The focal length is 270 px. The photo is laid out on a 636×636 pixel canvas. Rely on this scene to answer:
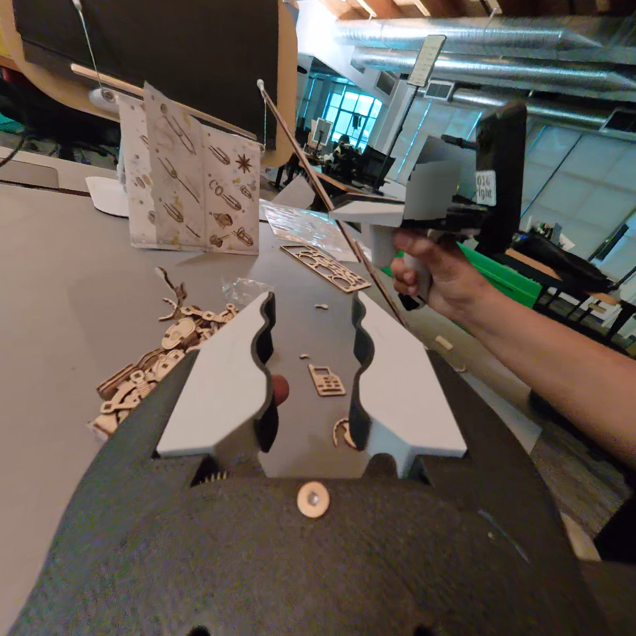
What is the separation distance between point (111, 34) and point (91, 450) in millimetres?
422

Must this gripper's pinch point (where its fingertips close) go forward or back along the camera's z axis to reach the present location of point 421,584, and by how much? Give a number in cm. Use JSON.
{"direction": "back", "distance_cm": 11.2}

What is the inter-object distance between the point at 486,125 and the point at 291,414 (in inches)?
11.96

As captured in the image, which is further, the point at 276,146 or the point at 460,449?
the point at 276,146

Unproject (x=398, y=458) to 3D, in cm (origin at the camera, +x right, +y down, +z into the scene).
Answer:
(2.0, 3.4, 6.5)

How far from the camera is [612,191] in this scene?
4.764 m

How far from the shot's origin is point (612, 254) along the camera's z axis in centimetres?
474.9

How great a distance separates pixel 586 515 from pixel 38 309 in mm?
1936

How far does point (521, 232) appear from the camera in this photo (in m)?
1.454

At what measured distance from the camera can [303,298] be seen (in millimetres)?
376

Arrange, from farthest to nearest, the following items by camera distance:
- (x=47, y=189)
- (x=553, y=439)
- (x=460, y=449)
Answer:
1. (x=553, y=439)
2. (x=47, y=189)
3. (x=460, y=449)

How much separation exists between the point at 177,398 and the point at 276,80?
528 millimetres

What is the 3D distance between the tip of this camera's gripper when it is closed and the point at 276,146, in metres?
0.406

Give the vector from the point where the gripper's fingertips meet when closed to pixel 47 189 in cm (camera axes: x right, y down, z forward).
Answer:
(-38.2, -16.7, 22.4)

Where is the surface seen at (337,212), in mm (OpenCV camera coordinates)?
(17, -93, 235)

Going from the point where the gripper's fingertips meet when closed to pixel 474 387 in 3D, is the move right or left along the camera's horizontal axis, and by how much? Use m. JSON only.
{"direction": "right", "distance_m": 0.202}

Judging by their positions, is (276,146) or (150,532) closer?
(150,532)

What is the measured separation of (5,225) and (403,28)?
6.573 meters

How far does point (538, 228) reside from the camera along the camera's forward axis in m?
2.097

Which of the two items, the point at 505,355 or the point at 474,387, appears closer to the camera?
the point at 505,355

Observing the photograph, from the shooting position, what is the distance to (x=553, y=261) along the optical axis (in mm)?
1331

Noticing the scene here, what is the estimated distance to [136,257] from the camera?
315mm

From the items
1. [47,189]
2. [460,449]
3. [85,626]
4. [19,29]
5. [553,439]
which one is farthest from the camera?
[553,439]

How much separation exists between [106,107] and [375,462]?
17.43 inches

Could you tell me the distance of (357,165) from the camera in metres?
2.540

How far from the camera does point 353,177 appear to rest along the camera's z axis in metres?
2.574

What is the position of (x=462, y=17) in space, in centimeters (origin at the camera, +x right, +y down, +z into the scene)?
(231.7, -481.1, 426.6)
